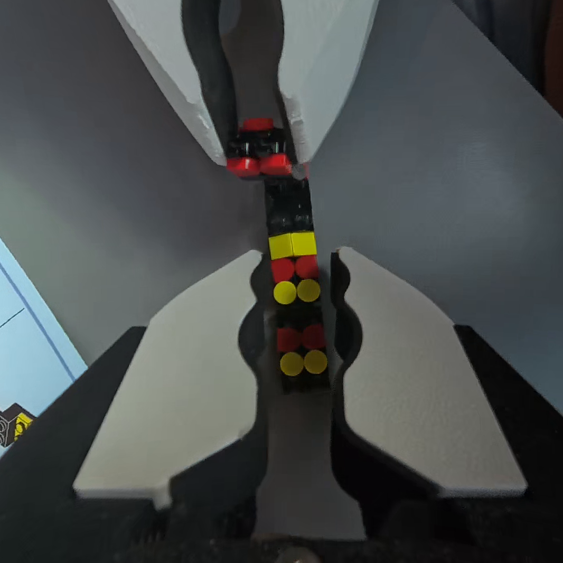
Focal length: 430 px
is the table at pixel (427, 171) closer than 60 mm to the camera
No.
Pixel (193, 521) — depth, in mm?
About 58 mm.
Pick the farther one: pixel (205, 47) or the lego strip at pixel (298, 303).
The lego strip at pixel (298, 303).
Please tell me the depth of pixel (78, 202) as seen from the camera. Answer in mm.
About 164 mm.
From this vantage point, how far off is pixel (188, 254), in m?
About 0.159 m.
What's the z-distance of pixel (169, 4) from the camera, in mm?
About 96 mm.
